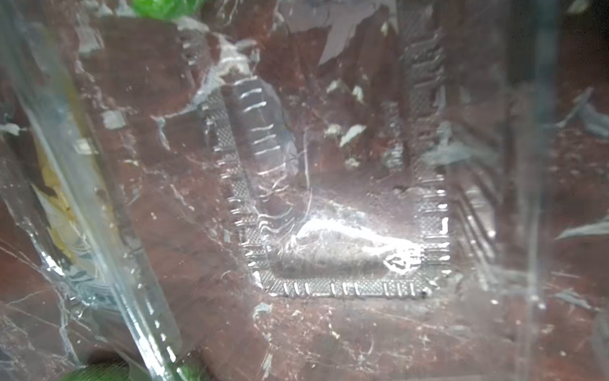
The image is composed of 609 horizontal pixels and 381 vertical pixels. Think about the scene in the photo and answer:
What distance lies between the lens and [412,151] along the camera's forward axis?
0.397 ft

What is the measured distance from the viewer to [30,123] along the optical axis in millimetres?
192

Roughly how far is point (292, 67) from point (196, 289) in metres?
0.130

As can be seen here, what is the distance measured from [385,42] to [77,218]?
199 mm

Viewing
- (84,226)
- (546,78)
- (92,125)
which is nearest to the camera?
(546,78)

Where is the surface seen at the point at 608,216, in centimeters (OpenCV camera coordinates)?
(10.9, 0.9, 10.2)

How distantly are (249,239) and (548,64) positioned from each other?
0.455 ft

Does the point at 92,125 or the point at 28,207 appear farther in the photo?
the point at 28,207

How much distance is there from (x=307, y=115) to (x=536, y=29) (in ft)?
0.268

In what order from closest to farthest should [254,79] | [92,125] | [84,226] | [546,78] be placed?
[546,78] < [254,79] < [92,125] < [84,226]

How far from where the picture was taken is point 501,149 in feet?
0.358

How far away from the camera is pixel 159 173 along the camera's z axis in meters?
0.171

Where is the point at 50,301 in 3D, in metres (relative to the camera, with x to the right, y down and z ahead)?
(-0.186, 0.078, 0.248)

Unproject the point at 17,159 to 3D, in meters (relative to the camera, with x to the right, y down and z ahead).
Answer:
(-0.168, -0.015, 0.207)

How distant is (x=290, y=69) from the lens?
129mm

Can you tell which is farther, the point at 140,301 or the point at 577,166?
the point at 140,301

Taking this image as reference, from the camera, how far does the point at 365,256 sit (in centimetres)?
14.2

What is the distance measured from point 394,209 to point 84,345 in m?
0.264

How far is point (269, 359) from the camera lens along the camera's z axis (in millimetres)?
187

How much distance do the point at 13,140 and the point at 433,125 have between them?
230 millimetres

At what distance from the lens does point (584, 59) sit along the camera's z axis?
9.4cm

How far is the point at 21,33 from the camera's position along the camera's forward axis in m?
0.174
